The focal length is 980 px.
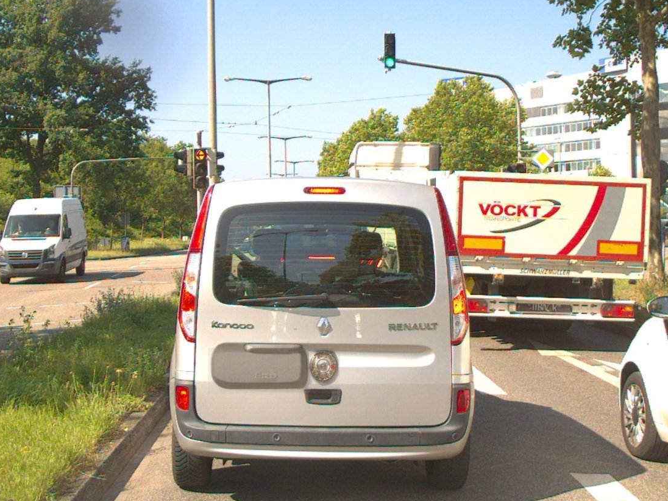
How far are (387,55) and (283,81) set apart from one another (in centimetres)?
3666

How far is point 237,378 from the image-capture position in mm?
5572

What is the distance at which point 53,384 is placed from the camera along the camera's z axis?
7521 millimetres

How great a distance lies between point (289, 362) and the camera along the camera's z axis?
5357 mm

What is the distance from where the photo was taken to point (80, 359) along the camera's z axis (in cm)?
904

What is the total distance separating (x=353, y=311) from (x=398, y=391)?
0.48 metres

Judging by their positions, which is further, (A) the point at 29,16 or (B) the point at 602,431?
(A) the point at 29,16

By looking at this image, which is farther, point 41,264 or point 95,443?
point 41,264

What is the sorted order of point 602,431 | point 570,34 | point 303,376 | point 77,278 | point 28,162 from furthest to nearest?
point 28,162
point 77,278
point 570,34
point 602,431
point 303,376

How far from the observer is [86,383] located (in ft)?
27.0

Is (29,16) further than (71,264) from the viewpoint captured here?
Yes

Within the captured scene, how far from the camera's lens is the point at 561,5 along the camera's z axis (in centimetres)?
1999

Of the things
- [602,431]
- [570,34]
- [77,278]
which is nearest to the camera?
[602,431]

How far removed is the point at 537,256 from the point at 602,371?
1977 mm

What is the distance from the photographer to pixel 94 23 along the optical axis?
234ft

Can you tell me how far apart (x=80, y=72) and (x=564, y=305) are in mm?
61601

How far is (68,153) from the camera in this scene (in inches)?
2591

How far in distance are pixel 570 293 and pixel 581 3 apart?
25.4 feet

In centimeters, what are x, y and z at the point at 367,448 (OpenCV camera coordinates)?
(17, 100, 525)

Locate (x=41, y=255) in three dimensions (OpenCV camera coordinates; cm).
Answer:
(-916, 14, 3057)

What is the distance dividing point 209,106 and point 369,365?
18.9m

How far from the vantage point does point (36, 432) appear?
18.5 feet

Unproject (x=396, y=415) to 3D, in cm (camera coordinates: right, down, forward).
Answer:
(33, 84, 532)
